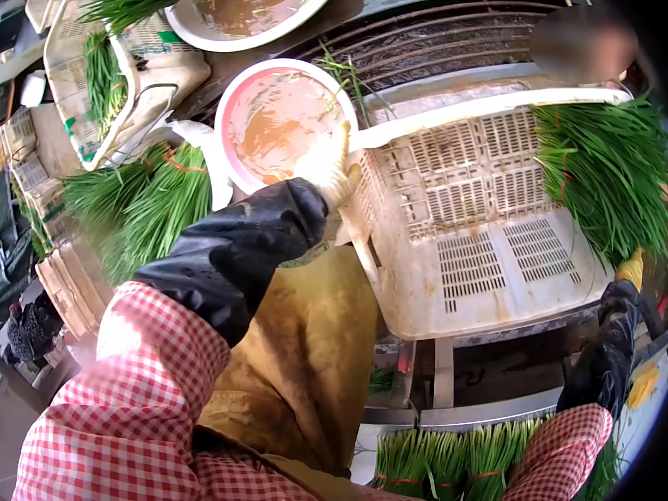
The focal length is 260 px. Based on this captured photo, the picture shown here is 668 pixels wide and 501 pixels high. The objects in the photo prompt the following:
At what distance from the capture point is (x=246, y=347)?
1.369 feet

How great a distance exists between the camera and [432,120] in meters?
0.30

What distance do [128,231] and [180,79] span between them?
56.4 cm

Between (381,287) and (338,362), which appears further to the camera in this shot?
(381,287)

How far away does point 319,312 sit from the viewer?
442mm

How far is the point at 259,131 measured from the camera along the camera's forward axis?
624mm

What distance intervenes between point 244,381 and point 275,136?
58.9cm

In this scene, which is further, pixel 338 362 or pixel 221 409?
pixel 338 362

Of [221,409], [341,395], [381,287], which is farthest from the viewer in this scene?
[381,287]

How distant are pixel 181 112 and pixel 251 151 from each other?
41.4 cm

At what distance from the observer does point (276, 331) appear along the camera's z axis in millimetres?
408

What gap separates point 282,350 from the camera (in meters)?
0.38

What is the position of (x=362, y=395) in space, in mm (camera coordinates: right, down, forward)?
(55, 248, 389)

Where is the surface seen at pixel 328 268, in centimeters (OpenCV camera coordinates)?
(-1.0, 3.5, 48.7)

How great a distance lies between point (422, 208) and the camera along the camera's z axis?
2.452 ft

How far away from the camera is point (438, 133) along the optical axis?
1.956ft

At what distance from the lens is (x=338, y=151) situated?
13.26 inches

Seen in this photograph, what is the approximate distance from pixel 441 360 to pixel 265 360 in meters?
0.46

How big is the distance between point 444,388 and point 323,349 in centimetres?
36.6

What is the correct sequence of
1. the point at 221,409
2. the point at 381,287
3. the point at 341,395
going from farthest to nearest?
the point at 381,287 → the point at 341,395 → the point at 221,409

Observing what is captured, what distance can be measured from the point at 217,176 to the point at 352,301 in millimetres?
533

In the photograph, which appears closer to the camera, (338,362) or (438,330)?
(338,362)

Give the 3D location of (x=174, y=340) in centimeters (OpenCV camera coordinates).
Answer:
(-11.7, 6.8, 15.5)
